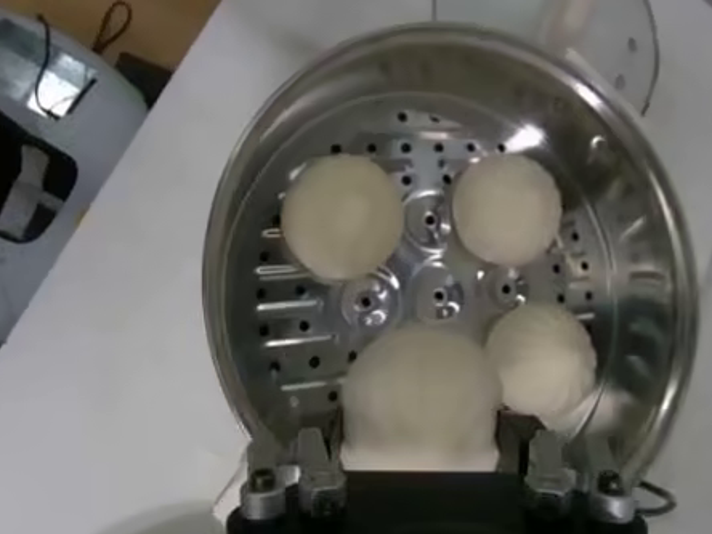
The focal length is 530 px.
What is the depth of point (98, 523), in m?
0.414
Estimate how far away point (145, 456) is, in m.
0.429
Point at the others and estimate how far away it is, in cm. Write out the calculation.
Location: (342, 217)
Opposite edges: (342, 154), (342, 279)
Apparent size = 279 - 154 = 125 px
Real size ≈ 7.9 cm
Distance = focal length * real size / apparent size = 530 * 7.9 / 125 = 33.5 cm
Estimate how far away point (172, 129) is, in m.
0.466
